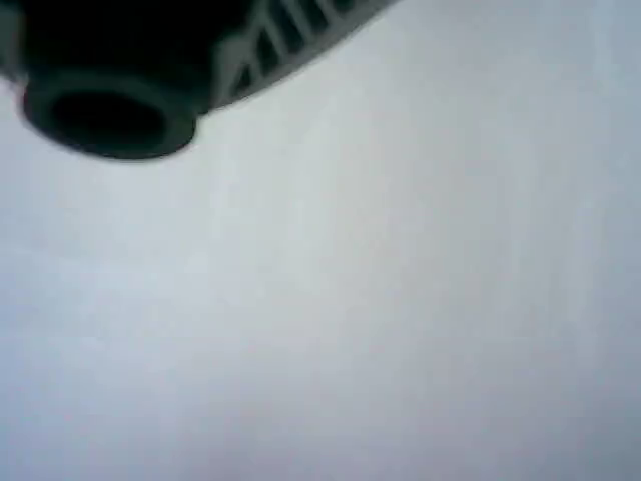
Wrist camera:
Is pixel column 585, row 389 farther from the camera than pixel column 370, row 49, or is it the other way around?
pixel column 585, row 389
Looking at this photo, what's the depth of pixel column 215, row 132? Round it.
9in
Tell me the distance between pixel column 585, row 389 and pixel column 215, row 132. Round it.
9in
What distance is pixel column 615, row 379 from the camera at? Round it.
9in
